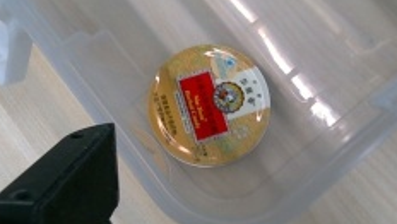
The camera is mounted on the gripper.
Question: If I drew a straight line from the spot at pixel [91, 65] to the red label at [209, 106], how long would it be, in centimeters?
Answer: 9 centimeters

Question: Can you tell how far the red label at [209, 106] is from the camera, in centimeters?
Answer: 21 centimeters

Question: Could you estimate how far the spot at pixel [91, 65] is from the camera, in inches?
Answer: 10 inches

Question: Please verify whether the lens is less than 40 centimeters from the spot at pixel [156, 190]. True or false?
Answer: true

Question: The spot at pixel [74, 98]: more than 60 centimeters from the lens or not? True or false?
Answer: false

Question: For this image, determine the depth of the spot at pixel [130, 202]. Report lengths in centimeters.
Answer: 23 centimeters

